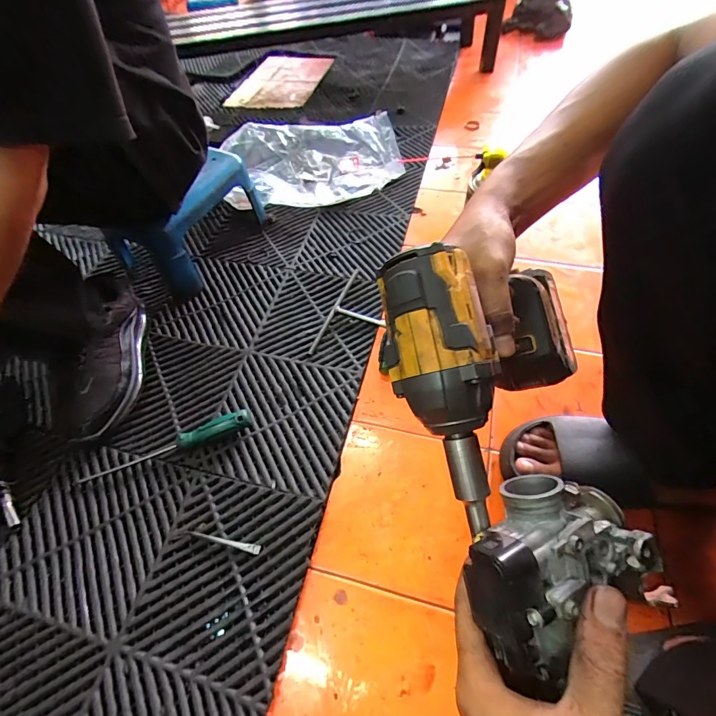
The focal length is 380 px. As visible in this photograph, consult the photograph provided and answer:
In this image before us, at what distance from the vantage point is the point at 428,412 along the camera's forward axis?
0.220m

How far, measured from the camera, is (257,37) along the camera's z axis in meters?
1.280

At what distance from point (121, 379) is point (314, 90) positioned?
118.1 cm

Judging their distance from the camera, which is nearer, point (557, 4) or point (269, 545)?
point (269, 545)

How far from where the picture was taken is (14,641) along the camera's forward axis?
439 mm

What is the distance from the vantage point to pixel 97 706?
15.80 inches

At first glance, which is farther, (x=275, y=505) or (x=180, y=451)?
(x=180, y=451)

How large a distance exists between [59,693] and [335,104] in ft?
4.739

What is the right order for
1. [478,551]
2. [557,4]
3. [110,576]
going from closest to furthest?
1. [478,551]
2. [110,576]
3. [557,4]

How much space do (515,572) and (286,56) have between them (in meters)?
1.692

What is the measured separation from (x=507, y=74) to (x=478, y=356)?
156.7 cm

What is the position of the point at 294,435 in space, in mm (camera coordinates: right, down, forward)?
(-94, 116, 563)

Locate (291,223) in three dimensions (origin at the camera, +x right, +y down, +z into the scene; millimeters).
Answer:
(-148, -301, 851)

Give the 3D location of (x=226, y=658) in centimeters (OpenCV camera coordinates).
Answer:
(-14.4, 32.8, 41.5)

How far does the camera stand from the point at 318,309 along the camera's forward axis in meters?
0.703

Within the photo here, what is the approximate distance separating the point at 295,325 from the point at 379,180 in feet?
1.452

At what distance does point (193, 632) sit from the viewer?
0.435 m

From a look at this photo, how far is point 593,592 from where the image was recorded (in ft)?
0.605

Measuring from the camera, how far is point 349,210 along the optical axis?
860 millimetres

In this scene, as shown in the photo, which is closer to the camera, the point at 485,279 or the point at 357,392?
the point at 485,279

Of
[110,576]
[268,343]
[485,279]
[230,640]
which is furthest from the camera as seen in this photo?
[268,343]

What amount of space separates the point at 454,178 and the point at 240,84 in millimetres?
891

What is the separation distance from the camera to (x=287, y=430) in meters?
0.570
